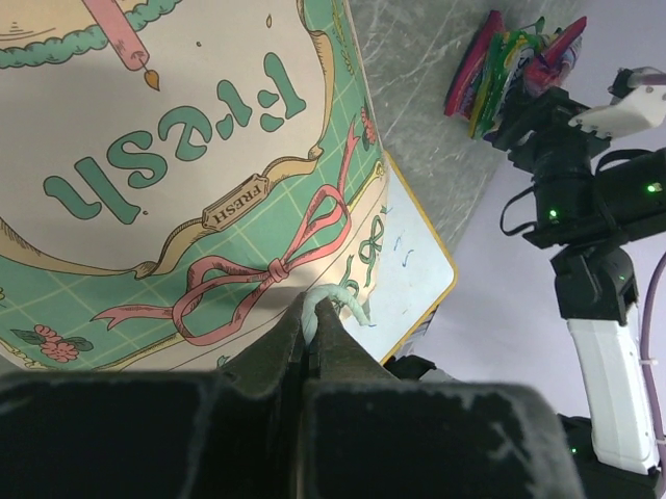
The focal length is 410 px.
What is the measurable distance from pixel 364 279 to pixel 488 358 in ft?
2.736

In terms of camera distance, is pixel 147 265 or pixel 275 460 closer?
pixel 275 460

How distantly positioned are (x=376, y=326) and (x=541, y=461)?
464 millimetres

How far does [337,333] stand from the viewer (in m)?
0.104

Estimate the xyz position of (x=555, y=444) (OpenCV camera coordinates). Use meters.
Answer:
(0.018, 0.015, 0.032)

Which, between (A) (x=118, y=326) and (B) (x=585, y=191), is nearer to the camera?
(A) (x=118, y=326)

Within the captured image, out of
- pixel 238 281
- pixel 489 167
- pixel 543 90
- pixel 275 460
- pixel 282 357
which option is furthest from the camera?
pixel 489 167

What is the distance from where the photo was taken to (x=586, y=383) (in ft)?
1.455

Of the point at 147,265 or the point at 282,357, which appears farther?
the point at 147,265

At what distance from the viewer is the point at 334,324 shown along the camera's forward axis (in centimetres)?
10.9

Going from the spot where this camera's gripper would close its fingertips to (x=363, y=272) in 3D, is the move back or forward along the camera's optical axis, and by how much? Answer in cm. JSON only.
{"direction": "forward", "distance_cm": 2.6}

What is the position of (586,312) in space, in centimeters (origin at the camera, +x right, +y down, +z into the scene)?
(25.9, 6.1, 41.2)

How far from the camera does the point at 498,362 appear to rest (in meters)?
0.893

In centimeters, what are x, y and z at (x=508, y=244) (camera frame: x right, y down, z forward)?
(37.5, -1.6, 86.5)

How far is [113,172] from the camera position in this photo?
0.122 metres

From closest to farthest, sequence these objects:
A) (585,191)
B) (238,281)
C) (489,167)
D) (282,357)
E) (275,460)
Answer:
(275,460), (282,357), (238,281), (585,191), (489,167)

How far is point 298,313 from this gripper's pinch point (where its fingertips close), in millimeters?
31

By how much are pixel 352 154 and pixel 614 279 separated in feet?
1.183

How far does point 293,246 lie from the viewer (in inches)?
5.95

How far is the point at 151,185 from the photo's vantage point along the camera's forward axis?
0.417 feet

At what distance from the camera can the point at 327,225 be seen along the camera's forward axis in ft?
0.512

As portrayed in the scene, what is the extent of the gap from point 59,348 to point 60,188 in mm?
56

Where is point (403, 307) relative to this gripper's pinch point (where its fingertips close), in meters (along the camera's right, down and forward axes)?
(0.086, 0.048, 0.350)

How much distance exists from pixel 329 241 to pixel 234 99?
62mm

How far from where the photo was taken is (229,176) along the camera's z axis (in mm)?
133

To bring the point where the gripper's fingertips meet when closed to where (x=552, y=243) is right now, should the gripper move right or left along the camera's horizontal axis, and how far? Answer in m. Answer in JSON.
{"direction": "right", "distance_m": 0.230}

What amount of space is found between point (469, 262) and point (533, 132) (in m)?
0.495
